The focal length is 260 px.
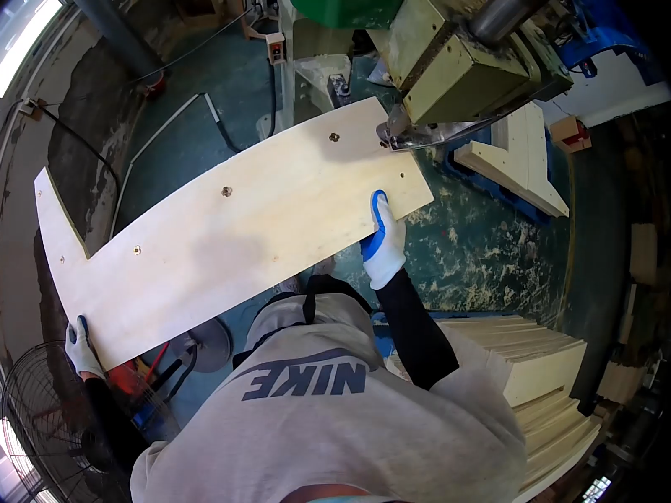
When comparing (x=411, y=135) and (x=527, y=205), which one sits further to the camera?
(x=527, y=205)

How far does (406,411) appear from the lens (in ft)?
0.732

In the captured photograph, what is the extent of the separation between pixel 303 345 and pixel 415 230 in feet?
4.186

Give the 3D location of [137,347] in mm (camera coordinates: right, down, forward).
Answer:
(-369, 181, 350)

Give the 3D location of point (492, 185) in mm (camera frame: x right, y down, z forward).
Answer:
(1087, -452, 1483)

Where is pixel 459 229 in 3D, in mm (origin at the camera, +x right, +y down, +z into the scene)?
(816, -144, 1542)

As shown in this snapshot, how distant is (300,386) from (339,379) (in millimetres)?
51

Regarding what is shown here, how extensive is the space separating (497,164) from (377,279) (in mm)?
1344

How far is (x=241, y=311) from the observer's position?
4.394ft

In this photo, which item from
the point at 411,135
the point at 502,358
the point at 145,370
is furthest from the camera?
the point at 145,370

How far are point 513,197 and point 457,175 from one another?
519 mm

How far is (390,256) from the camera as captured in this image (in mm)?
396

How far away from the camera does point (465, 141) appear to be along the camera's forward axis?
1359 mm

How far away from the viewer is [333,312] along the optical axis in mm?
582

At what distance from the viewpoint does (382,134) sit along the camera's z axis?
0.400m

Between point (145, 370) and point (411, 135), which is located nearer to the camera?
point (411, 135)

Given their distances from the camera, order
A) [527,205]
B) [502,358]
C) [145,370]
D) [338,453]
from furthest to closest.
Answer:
[527,205]
[145,370]
[502,358]
[338,453]

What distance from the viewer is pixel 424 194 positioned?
0.427 m

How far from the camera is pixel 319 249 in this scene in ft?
1.321

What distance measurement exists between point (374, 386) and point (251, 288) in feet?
0.773

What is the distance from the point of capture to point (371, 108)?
408 millimetres

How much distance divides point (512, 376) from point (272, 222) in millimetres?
965

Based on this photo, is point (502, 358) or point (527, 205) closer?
point (502, 358)
